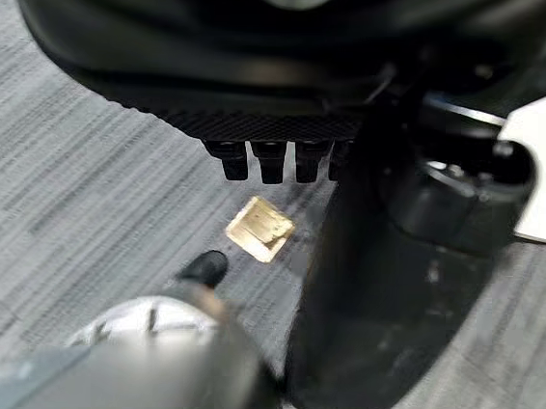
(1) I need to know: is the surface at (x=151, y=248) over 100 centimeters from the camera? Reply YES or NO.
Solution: NO.
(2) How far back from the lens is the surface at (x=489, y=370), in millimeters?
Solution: 603 millimeters.
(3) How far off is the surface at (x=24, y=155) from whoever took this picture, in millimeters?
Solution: 613 millimeters.
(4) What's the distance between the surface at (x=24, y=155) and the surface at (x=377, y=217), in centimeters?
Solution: 76.7 centimeters.
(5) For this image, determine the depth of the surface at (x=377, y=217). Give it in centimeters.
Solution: 4.7 centimeters.
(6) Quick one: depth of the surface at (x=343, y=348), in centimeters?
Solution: 5.9 centimeters.
